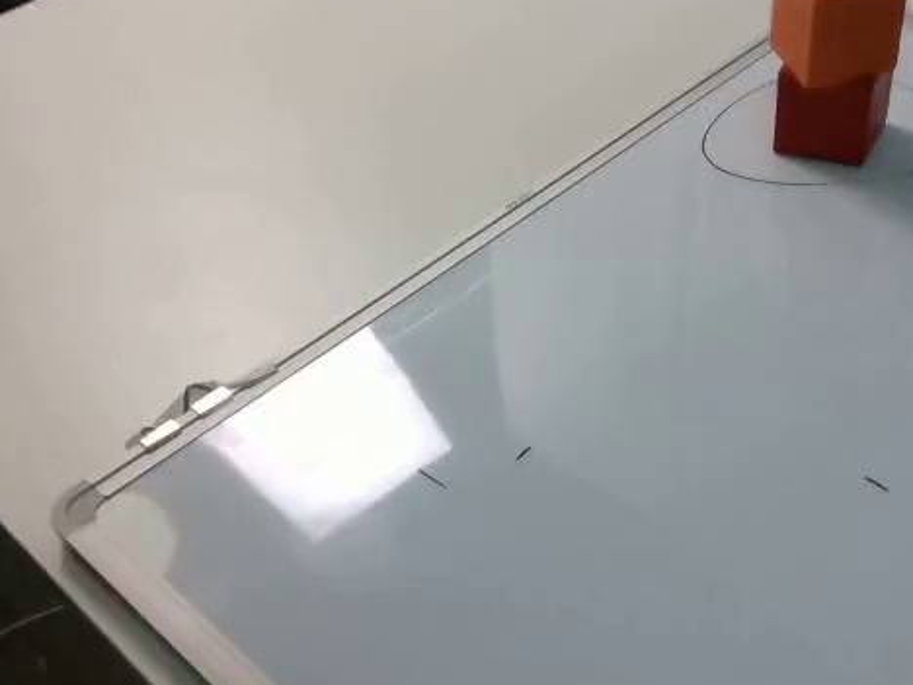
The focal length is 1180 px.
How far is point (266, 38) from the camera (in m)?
0.824
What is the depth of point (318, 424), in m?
0.553
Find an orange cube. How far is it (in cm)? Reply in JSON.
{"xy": [841, 28], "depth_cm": 58.9}
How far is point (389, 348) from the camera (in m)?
0.586
